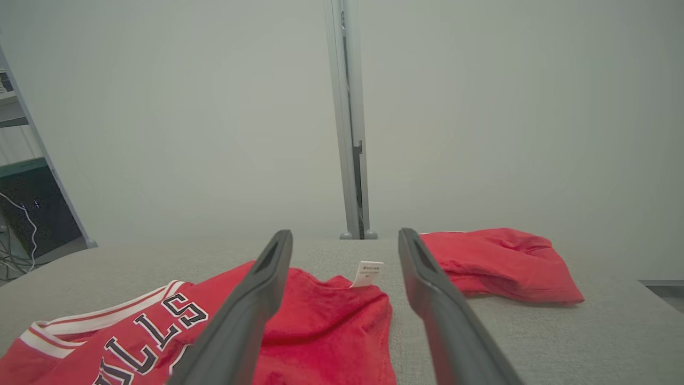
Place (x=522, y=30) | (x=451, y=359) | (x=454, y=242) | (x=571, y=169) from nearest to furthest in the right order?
(x=451, y=359), (x=454, y=242), (x=522, y=30), (x=571, y=169)

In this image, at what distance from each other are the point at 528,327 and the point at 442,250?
0.375ft

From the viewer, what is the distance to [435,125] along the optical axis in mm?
645

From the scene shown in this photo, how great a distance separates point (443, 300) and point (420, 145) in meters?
0.654

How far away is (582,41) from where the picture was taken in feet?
1.733

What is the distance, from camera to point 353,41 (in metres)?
0.602

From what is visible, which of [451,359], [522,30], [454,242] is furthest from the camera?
[522,30]

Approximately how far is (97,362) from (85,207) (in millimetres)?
940

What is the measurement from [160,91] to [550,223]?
1117 millimetres

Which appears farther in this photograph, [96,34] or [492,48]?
[96,34]

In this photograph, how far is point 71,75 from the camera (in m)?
0.706

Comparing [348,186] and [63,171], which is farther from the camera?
[63,171]

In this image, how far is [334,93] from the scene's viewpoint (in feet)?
2.119

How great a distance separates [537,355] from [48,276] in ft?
2.450

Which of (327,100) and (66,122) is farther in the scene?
(66,122)

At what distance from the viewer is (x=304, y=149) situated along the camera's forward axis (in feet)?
2.324

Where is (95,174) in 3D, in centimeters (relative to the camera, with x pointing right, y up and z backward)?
(-79.4, 13.2, -83.0)

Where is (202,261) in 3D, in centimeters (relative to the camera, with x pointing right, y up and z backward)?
(-23.3, -8.0, -44.2)

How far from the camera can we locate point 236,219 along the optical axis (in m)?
0.825

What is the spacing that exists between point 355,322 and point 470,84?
2.000ft

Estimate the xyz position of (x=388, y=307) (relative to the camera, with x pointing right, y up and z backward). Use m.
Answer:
(0.047, -0.093, -0.260)

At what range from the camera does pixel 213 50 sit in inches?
25.21

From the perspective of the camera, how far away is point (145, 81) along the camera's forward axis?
0.690 m
